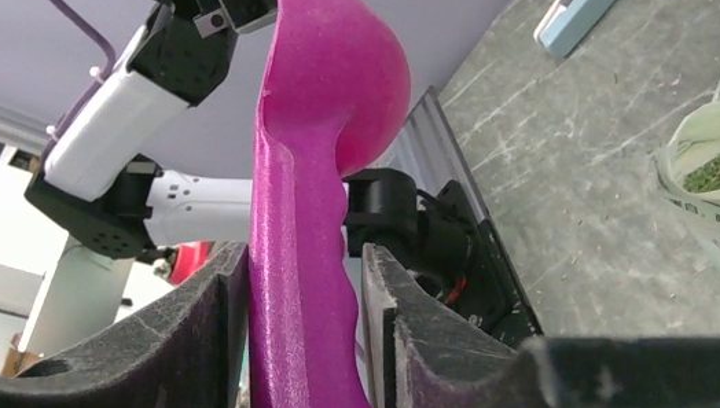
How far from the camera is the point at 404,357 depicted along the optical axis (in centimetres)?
8.2

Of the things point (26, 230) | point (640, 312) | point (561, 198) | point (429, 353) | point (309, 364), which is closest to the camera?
point (429, 353)

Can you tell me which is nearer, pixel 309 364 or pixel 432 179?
pixel 309 364

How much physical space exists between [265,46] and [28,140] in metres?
0.35

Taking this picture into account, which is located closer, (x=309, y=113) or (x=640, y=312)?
(x=309, y=113)

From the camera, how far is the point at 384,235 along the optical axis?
0.56m

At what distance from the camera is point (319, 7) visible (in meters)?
0.17

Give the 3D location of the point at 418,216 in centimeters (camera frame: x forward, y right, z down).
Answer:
(60.5, 5.8, 1.2)

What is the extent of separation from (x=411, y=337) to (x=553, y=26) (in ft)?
1.92

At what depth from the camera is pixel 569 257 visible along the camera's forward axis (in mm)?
520

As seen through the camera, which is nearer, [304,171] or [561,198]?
[304,171]

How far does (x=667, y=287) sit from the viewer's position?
433 mm

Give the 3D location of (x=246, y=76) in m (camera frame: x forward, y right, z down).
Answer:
(0.783, -0.152, -0.171)

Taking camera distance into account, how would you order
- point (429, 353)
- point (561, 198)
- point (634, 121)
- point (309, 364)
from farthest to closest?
point (561, 198) → point (634, 121) → point (309, 364) → point (429, 353)

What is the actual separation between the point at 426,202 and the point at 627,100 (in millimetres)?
233

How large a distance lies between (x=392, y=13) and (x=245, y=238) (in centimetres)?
36.7

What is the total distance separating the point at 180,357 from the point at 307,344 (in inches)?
1.05

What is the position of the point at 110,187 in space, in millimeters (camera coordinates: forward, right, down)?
(548, -235, -16)

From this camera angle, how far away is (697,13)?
49.0 centimetres

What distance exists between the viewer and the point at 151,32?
389mm

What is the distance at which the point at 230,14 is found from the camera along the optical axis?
0.874 feet

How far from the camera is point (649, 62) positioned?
517mm

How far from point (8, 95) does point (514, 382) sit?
0.88 m
